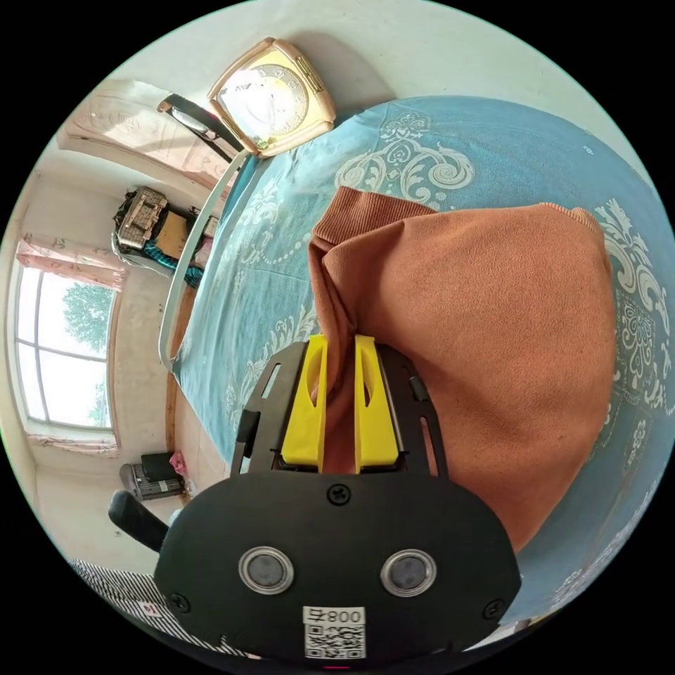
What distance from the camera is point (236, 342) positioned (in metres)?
0.446

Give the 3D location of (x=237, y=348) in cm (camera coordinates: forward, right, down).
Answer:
(44.1, -24.9, 1.6)

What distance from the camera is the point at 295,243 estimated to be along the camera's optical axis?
0.382m

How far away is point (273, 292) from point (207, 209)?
22.91 inches

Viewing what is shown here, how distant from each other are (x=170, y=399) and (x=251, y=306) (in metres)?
3.678

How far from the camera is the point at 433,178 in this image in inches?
9.29

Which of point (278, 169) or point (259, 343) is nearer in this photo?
point (259, 343)

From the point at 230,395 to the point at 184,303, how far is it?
2.966 meters

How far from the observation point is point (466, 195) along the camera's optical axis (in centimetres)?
20.8

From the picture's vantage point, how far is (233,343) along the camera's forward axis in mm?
455

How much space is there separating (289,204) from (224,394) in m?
0.516

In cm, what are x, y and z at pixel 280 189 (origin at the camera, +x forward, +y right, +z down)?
(46.0, -17.4, -44.6)

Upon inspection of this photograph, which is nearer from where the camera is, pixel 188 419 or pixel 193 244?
pixel 193 244

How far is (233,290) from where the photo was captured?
494 millimetres

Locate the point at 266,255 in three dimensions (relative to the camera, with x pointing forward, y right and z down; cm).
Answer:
(43.4, -17.9, -21.0)

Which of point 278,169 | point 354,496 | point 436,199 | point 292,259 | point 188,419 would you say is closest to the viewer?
point 354,496

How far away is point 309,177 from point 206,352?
1.921 ft

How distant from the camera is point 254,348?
1.325ft

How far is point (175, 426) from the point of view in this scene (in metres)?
2.656

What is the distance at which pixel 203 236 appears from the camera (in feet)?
5.595

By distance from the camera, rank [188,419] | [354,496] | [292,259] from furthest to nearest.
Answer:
[188,419], [292,259], [354,496]

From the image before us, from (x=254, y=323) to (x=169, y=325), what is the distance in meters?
0.512
